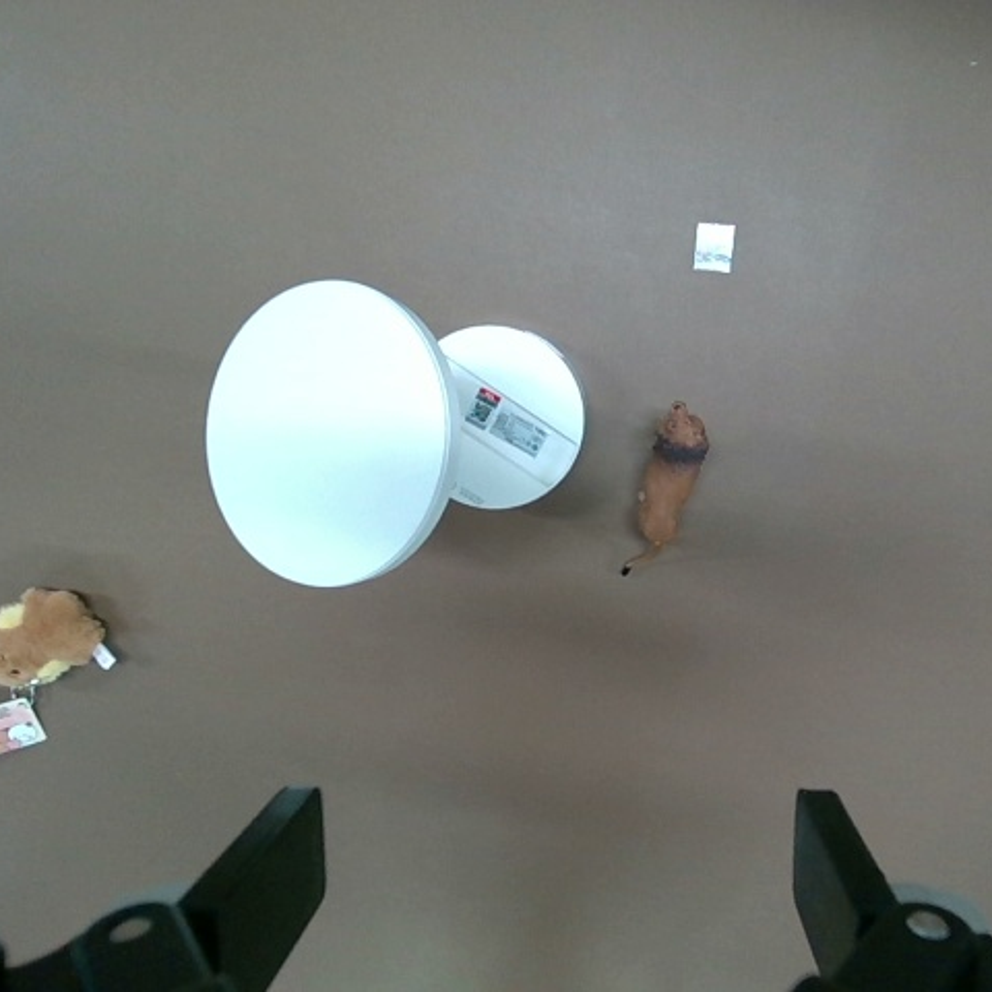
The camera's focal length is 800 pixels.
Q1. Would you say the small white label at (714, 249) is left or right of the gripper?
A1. right

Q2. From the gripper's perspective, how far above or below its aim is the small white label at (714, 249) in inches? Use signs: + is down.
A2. -7.7

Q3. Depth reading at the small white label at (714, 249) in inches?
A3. 20.5

